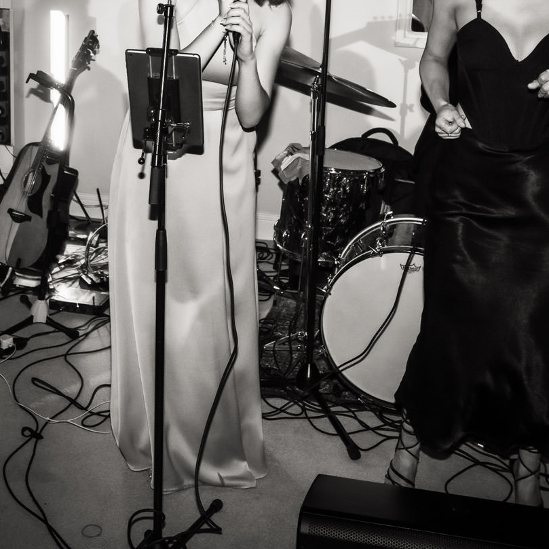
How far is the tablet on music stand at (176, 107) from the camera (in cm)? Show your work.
Endpoints: (172, 49), (172, 151)
True size ≈ 29.1 cm
Size in the image = 151 − 49 = 102 px
Focal length ≈ 810 px
Depth = focal length × true size / size in the image = 810 × 29.1 / 102 = 231.1 cm
